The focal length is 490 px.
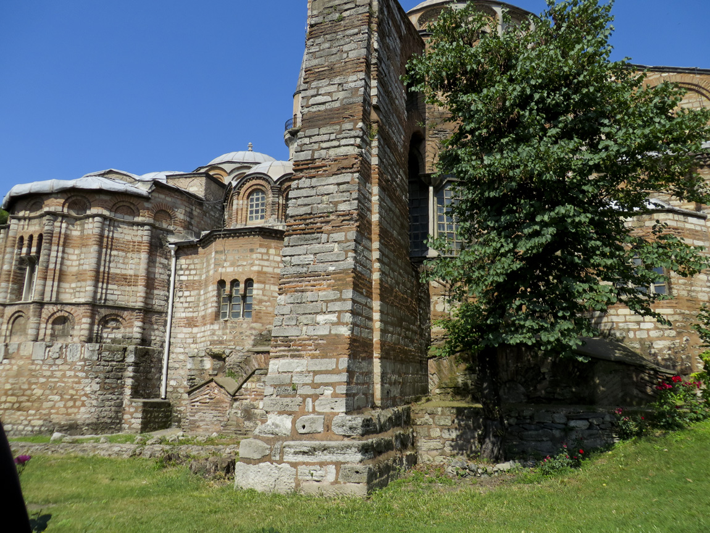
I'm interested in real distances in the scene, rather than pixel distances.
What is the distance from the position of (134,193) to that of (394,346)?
15794mm

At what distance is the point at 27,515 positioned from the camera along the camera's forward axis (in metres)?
0.90

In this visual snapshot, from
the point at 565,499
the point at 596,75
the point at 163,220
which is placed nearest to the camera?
the point at 565,499

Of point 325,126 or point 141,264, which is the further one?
point 141,264

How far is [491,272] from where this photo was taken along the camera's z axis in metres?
7.65

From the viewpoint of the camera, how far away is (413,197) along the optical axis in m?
12.8

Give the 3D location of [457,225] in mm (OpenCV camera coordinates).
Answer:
(2579, -1022, 12227)

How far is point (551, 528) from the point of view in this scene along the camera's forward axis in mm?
5086

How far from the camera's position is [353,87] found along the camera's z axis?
830 centimetres

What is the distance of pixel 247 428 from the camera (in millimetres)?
13164

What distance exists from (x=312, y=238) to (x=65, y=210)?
16.3m

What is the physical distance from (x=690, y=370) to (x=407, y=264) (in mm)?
7950

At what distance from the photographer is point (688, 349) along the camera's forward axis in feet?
40.2

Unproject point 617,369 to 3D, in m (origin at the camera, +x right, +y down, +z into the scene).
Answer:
(5.60, 2.19, 10.42)

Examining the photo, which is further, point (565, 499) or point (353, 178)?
point (353, 178)

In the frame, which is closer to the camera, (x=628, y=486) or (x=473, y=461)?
(x=628, y=486)

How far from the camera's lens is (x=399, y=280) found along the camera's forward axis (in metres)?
9.19

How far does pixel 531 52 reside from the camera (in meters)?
7.64

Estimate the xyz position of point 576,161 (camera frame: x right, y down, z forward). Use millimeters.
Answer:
(3213, -1519, 7055)

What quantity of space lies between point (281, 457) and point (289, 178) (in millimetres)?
15719

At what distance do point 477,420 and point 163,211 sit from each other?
1689cm

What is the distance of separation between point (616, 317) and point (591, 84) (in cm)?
725

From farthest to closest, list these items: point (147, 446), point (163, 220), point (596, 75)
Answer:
point (163, 220) → point (147, 446) → point (596, 75)
